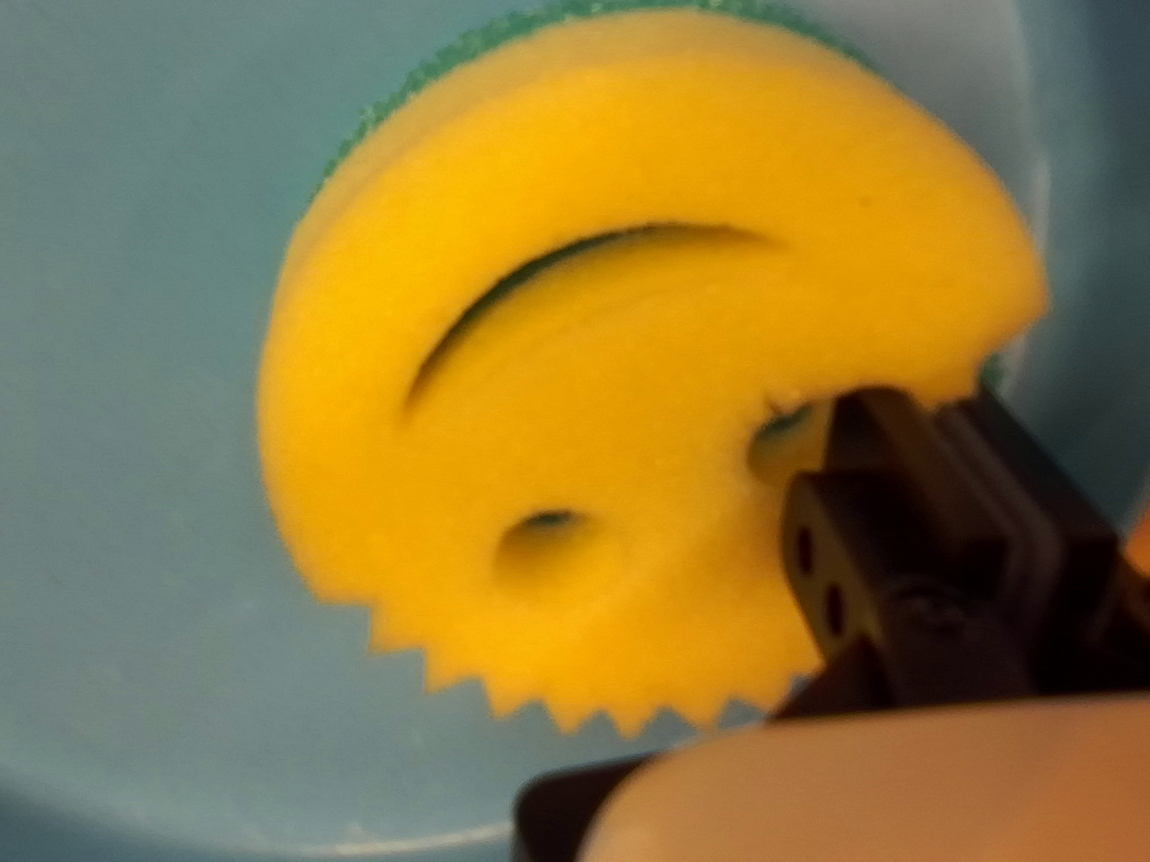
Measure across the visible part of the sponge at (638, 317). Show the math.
Real size ≈ 9.6 cm
Edge pixels: (422, 655), (814, 44)
Size in the image = √((814 − 422)² + (655 − 44)²) = 726 px
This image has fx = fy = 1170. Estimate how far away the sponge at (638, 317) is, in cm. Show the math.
Distance from the camera = focal length × real size / size in the image = 1170 × 9.6 / 726 = 15.5 cm
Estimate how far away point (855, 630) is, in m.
0.123
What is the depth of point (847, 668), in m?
0.111
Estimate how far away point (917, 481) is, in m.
0.127
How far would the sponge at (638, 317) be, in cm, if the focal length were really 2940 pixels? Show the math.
Distance from the camera = focal length × real size / size in the image = 2940 × 9.6 / 726 = 38.9 cm
